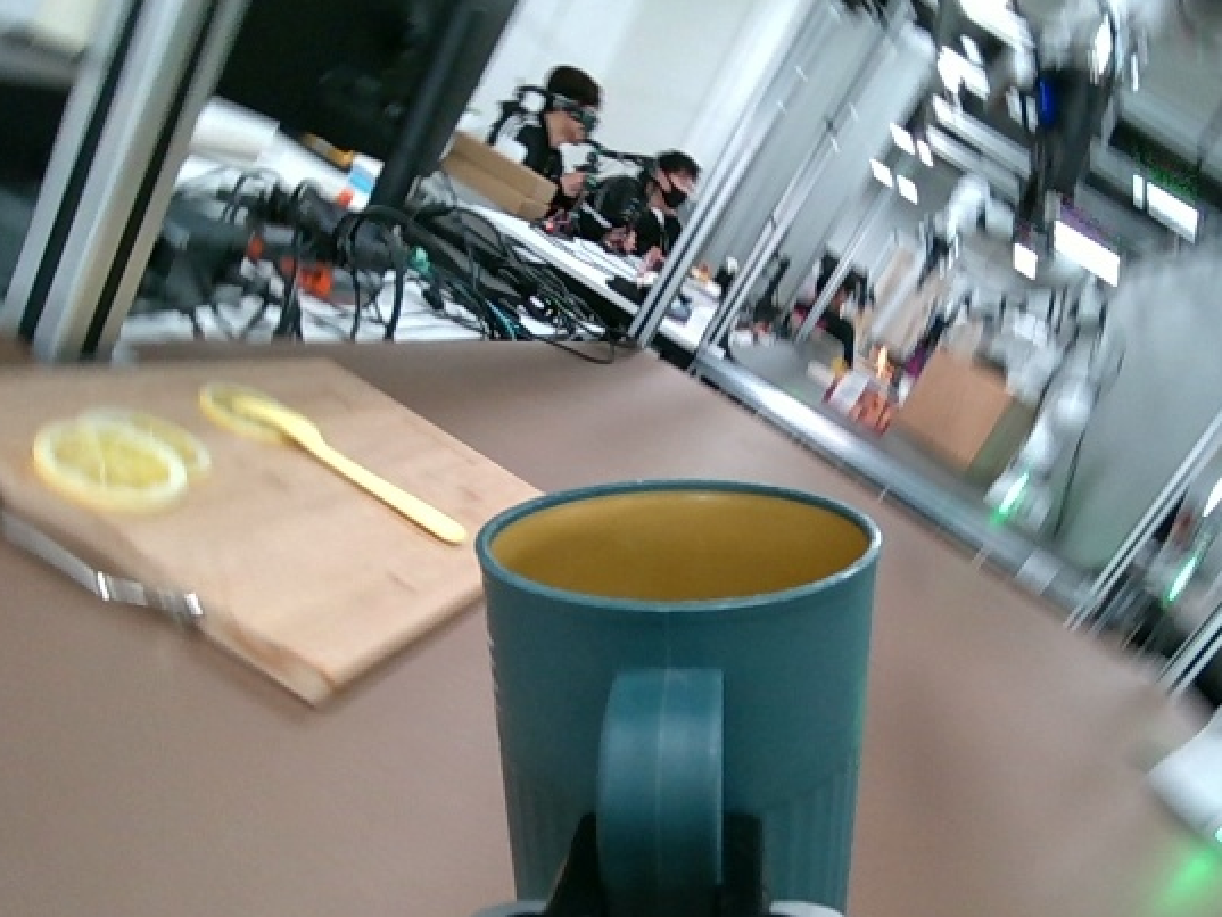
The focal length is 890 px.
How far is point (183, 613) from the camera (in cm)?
36.2
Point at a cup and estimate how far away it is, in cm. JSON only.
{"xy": [679, 624], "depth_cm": 14.3}
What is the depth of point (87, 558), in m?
0.360
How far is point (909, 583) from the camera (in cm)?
116.2
